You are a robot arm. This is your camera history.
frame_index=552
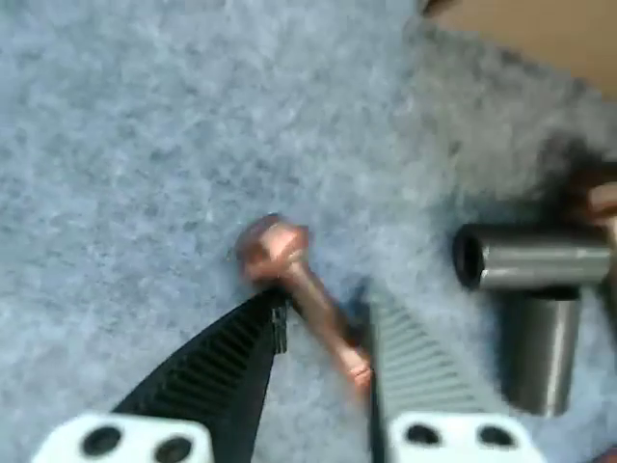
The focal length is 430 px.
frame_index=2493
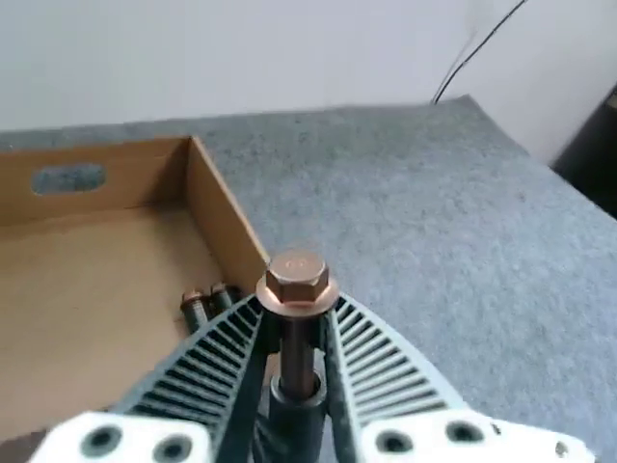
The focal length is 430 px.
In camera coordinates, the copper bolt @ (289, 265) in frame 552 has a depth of 103 mm.
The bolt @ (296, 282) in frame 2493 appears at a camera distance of 110 mm.
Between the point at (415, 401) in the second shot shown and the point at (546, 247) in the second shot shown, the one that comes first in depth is the point at (415, 401) in the second shot shown.
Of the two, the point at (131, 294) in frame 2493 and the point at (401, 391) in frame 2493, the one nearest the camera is the point at (401, 391) in frame 2493.
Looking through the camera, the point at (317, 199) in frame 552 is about 107 mm away.
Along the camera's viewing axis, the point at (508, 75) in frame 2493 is 741 mm out.
